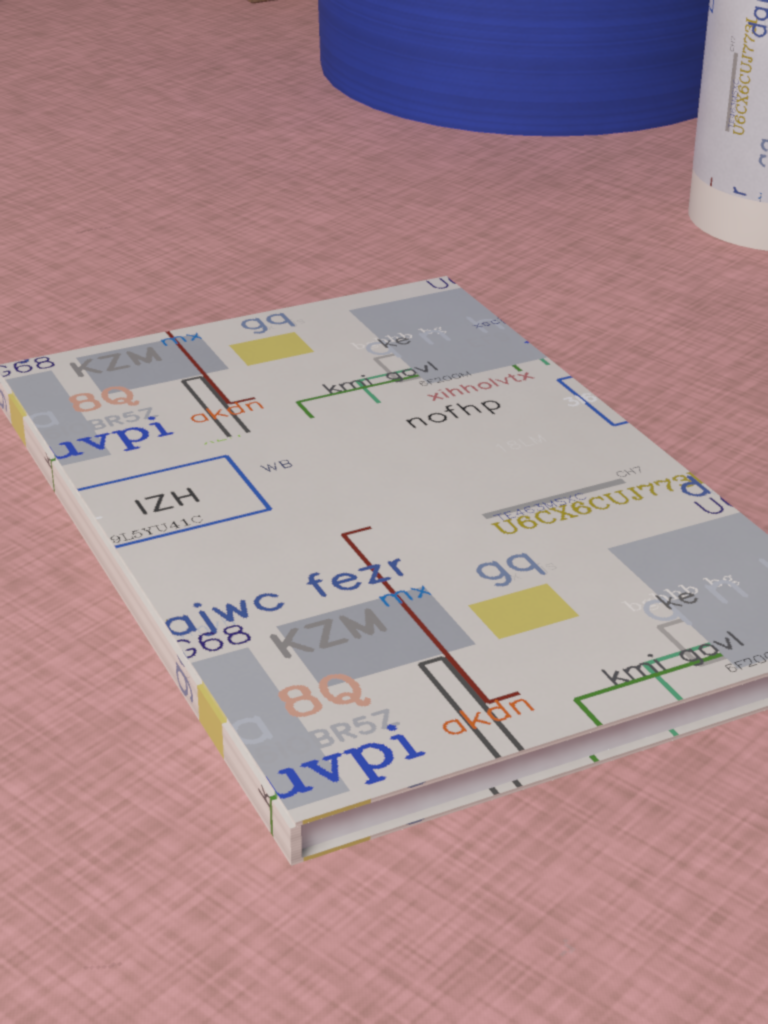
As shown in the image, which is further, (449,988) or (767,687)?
(767,687)

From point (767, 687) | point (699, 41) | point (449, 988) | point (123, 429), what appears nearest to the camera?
point (449, 988)

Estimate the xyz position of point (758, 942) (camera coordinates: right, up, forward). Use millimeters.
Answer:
(62, -71, 290)

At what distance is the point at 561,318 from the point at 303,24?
0.947 ft

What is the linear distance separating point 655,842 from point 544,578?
71 mm

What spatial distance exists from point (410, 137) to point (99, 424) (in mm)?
236

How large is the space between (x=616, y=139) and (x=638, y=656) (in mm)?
315

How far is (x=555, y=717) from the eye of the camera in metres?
0.325

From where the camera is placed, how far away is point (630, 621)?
351mm

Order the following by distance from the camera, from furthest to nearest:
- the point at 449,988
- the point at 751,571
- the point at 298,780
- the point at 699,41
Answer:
1. the point at 699,41
2. the point at 751,571
3. the point at 298,780
4. the point at 449,988

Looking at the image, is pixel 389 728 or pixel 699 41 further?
pixel 699 41

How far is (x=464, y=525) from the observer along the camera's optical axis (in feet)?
1.250

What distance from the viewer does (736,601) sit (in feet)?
1.173

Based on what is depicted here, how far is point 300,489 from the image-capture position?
0.393 metres

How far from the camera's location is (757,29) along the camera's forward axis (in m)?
0.502

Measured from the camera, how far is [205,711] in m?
0.333

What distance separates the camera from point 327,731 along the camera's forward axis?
1.054ft

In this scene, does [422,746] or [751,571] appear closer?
[422,746]

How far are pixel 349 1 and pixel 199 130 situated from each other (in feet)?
0.235

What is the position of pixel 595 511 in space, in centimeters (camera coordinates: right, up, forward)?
(4.6, 0.0, 38.6)

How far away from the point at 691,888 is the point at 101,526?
151mm

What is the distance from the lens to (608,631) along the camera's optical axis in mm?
348

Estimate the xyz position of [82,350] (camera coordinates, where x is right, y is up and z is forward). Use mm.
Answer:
(-77, 41, 451)
